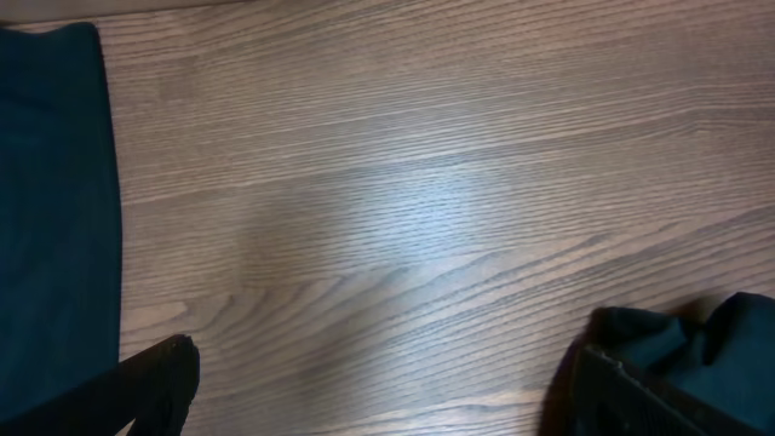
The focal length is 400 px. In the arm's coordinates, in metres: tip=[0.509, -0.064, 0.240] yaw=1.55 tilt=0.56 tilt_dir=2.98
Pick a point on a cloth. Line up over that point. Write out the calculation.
Cloth: pixel (61, 205)
Going straight down, the gripper lands at: (363, 286)
Error right in the image ≈ -0.246 m
Error up in the image ≈ 0.065 m
Image right, in the arm's axes = (cos(yaw), sin(yaw)) = (cos(1.55), sin(1.55)) = (0.021, 1.000)
Image up, in the arm's axes = (-sin(yaw), cos(yaw)) = (-1.000, 0.021)
Move = error right × image right + error up × image up = -0.246 × (0.021, 1.000) + 0.065 × (-1.000, 0.021) = (-0.070, -0.245) m
Goal = tip + move = (0.509, -0.064) + (-0.070, -0.245) = (0.439, -0.309) m
Length of the move = √((-0.070)² + (-0.245)²) = 0.255 m
Lined up already (within 0.02 m)? 0.255 ≥ 0.02, so no
